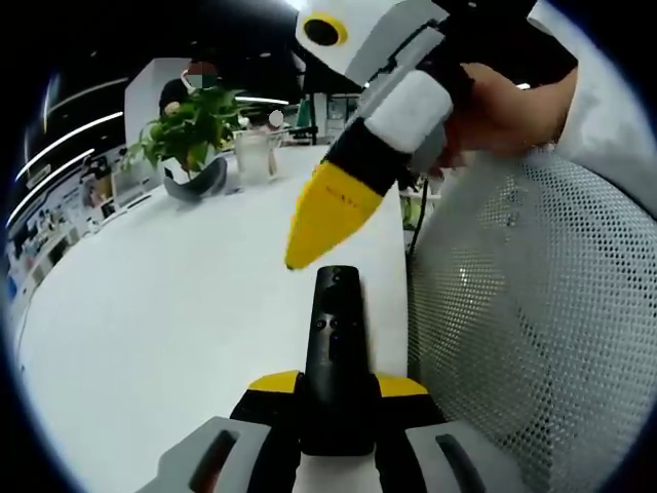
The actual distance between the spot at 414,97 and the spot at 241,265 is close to 0.227 m.
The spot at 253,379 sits 0.124 m from the camera.
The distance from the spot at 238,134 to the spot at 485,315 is 0.558 m.
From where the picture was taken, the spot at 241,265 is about 0.227 m away.
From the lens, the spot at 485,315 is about 0.113 m away.
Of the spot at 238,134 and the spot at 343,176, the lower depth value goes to the spot at 343,176.
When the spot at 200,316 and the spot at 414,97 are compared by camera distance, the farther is the spot at 200,316.
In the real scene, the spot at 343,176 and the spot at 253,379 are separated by 0.134 m, point to point.
